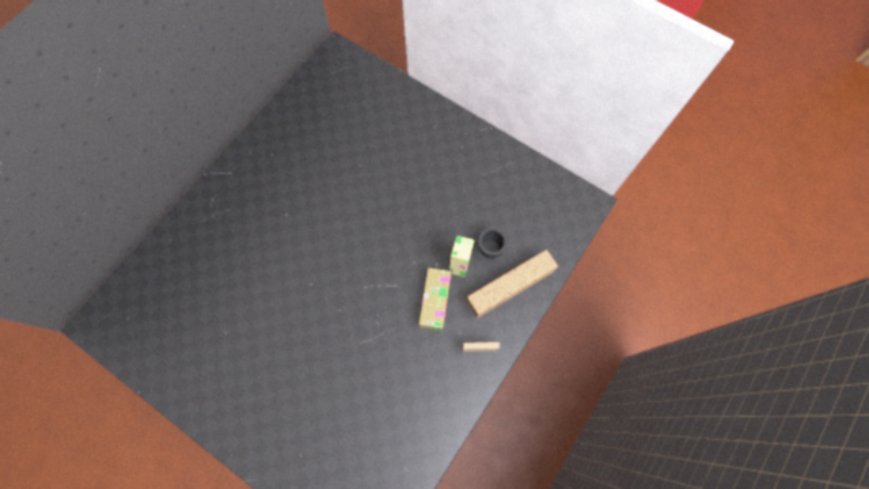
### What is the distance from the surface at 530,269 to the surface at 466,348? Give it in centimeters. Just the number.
17

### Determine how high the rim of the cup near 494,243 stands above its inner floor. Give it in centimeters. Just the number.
4

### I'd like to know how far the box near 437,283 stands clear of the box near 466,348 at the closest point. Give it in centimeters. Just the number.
4

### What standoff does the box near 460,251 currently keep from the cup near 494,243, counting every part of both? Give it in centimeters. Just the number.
2

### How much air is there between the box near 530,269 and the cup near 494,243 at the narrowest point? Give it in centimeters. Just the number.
3

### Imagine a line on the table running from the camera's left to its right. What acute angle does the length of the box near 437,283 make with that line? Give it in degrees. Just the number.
81

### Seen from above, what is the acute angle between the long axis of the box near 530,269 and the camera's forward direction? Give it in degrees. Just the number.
59

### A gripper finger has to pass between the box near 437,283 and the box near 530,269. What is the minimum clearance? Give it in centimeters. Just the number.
3

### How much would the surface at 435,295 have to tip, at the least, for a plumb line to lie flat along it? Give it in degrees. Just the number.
90

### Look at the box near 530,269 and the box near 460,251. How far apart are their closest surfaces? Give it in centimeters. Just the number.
4

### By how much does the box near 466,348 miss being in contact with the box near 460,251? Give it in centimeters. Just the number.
12

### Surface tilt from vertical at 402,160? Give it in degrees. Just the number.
90

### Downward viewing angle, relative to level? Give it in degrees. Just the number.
72

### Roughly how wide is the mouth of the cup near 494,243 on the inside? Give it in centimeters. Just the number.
4

